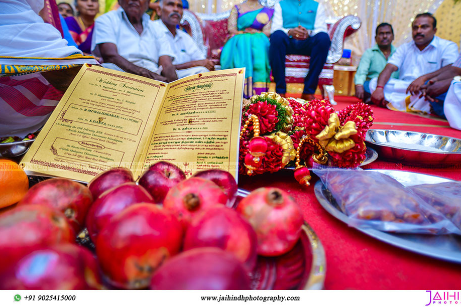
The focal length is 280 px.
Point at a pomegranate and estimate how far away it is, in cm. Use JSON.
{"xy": [202, 271], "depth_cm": 21.0}
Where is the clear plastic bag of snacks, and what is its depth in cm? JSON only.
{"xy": [382, 203], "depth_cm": 34.1}
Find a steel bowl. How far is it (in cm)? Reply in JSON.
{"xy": [417, 146], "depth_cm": 68.6}
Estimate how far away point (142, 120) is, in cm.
47.9
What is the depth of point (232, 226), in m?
0.244
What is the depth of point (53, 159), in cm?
42.7
